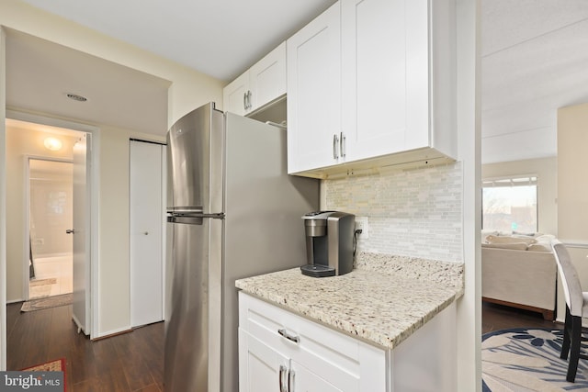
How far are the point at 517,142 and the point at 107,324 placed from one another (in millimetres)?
6888

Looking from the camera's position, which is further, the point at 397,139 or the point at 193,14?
the point at 193,14

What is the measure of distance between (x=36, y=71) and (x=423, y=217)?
262 cm

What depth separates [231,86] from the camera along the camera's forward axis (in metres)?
2.10

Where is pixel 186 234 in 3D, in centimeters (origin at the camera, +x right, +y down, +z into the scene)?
(-59, 21, 147)

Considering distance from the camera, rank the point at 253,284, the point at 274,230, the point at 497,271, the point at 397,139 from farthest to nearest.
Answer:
the point at 497,271 → the point at 274,230 → the point at 253,284 → the point at 397,139

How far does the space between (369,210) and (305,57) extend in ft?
3.04

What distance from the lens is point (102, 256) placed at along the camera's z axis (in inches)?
111

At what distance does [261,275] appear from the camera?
1.42 metres

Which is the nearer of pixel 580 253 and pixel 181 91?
pixel 181 91

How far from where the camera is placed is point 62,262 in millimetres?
4828

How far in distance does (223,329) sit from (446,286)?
1.06m

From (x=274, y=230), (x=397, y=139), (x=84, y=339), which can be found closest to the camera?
(x=397, y=139)

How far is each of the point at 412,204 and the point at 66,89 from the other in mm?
2657

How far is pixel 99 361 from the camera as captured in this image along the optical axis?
7.52 ft

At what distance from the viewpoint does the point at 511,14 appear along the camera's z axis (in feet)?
5.45

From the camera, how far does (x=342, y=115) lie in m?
1.27

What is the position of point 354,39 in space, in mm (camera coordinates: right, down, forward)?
(274, -710, 1218)

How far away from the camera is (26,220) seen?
3.81m

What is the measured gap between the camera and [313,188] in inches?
70.4

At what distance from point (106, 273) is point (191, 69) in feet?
7.53

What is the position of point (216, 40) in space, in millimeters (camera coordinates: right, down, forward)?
(-493, -986, 1700)

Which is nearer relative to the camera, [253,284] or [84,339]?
[253,284]
